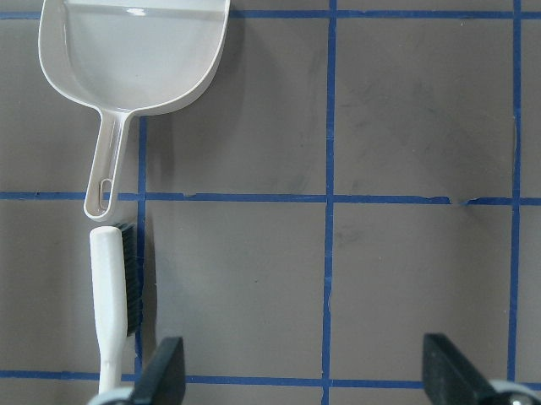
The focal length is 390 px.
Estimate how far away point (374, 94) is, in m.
0.499
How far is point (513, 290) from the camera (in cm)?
49.6
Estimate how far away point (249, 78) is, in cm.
50.3
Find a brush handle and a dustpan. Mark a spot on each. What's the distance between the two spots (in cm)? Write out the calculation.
Brush handle: at (106, 238), depth ≈ 45.3 cm
Dustpan: at (124, 58), depth ≈ 50.7 cm
Offset in the image plane ≈ 22.9 cm
Depth offset = 50.7 − 45.3 = 5.4 cm
Distance = √(offset in the image plane² + depth offset²) = √(22.9² + 5.4²) = 23.5 cm
